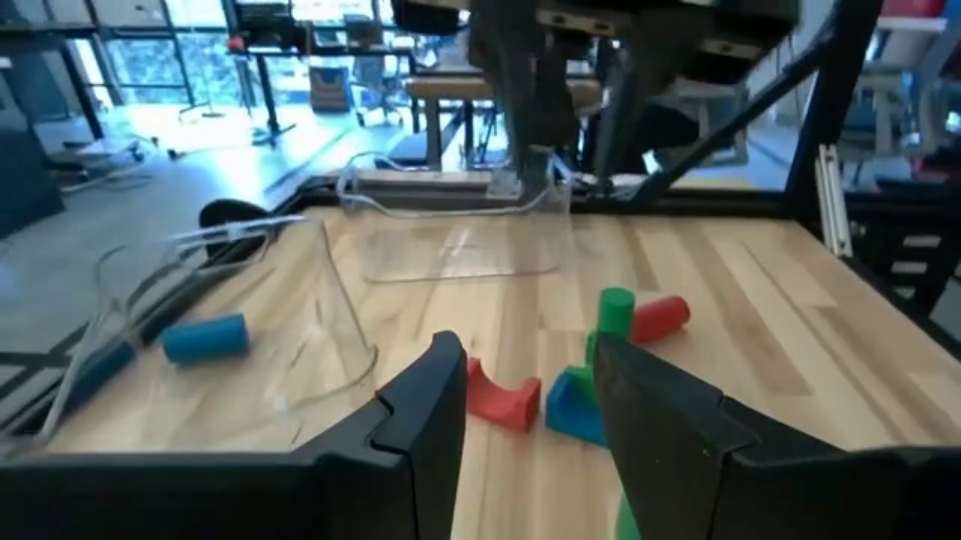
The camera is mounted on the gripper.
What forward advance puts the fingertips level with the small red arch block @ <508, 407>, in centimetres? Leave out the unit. 20.9
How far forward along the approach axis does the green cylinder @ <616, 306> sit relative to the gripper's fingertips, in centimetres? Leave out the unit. 26.1
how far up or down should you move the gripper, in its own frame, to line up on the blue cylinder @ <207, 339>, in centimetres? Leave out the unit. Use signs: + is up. -13.7
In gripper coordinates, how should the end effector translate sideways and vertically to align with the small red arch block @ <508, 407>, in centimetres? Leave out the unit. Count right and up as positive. 0.6, -16.0
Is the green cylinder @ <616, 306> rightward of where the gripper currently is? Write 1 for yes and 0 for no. 1
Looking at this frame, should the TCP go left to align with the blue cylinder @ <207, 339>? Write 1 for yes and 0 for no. 1
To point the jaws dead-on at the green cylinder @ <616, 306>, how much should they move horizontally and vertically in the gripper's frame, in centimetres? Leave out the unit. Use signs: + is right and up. 9.4, -10.1
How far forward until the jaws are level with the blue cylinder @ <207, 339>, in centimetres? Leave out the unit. 27.1
